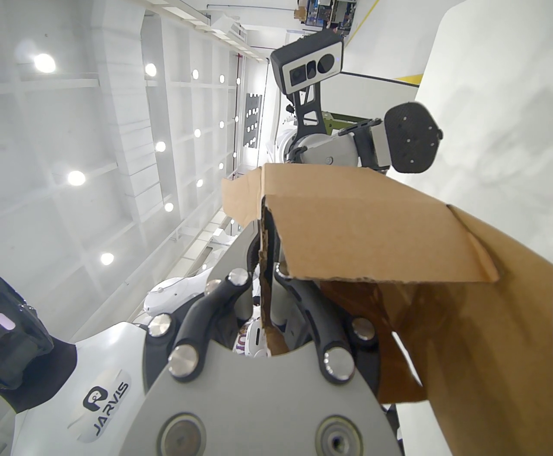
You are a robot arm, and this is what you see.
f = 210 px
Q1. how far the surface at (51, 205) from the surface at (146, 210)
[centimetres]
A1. About 169.6 centimetres, straight-line.

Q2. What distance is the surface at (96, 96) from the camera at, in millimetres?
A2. 3276 millimetres from the camera.

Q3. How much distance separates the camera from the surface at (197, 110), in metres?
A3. It's 5.042 metres away.

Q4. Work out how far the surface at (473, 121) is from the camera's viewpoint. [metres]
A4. Somewhere near 0.258 metres.

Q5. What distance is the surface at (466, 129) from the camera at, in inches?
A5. It's about 10.6 inches away.

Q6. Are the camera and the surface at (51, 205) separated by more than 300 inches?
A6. no

